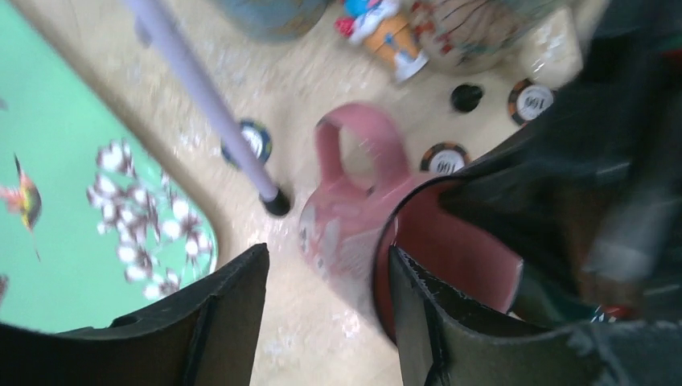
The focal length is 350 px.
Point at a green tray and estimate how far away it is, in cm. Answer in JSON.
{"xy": [100, 213], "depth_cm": 27.6}
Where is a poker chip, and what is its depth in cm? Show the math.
Pixel: (446, 158)
Edge pixels: (421, 158), (469, 158)
Size in the image = 469 - 421 = 48 px
Real size ≈ 3.7 cm
Depth = focal length * real size / size in the image = 350 * 3.7 / 48 = 27.0 cm
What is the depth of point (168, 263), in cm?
28.0
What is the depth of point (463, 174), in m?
0.152
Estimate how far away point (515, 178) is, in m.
0.111
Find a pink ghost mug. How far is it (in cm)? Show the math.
Pixel: (354, 216)
Edge pixels: (337, 295), (449, 178)
Size in the image = sqrt((449 - 337)^2 + (295 - 178)^2) = 162 px
Real size ≈ 7.8 cm
Depth = focal length * real size / size in the image = 350 * 7.8 / 162 = 16.9 cm
